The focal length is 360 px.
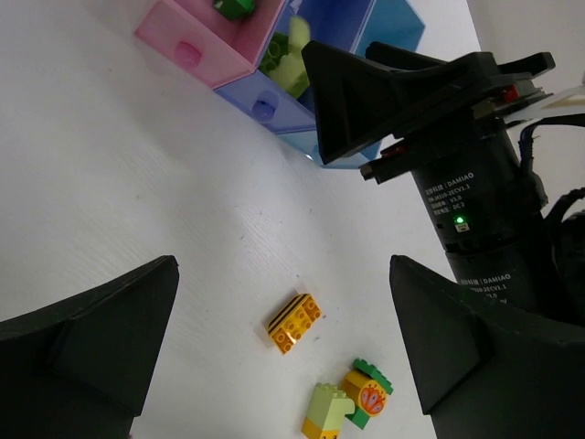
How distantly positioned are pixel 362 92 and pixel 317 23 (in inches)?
8.24

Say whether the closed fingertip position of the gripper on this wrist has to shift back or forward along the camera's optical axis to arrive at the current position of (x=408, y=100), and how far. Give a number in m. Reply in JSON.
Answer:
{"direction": "forward", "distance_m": 0.030}

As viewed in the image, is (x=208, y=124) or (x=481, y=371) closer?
(x=481, y=371)

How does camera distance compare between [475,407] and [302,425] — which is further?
[302,425]

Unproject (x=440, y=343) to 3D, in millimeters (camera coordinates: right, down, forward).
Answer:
(40, 33, 98)

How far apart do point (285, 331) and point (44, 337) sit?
12.45 inches

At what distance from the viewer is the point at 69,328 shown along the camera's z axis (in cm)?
8.2

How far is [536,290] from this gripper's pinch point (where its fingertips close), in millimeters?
136

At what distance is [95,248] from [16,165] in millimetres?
76

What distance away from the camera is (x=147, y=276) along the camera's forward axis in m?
0.12

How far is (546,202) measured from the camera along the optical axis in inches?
7.62

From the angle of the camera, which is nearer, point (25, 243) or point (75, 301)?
point (75, 301)

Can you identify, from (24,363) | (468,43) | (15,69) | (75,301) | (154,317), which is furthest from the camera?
(468,43)

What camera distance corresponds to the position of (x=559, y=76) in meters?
0.56

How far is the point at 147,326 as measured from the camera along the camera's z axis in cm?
12.3

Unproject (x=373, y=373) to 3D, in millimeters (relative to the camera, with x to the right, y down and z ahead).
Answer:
(99, 188, 450)

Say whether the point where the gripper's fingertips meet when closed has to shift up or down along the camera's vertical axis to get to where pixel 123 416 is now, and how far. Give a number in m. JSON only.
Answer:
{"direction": "down", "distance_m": 0.041}

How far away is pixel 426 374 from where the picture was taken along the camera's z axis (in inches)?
4.32

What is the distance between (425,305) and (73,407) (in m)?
0.10

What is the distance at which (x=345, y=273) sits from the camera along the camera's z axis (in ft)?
1.44

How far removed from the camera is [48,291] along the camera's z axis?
10.19 inches

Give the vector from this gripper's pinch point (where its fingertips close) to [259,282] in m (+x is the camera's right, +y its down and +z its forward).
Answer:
(-0.031, 0.043, 0.218)

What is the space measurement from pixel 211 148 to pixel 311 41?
0.452 feet

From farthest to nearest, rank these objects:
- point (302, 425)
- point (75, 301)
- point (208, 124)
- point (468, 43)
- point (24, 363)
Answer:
point (468, 43), point (302, 425), point (208, 124), point (75, 301), point (24, 363)

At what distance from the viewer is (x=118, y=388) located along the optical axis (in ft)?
0.34

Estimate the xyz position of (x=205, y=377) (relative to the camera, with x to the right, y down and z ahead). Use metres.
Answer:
(-0.087, 0.148, 0.344)

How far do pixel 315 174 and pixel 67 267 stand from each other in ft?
0.81
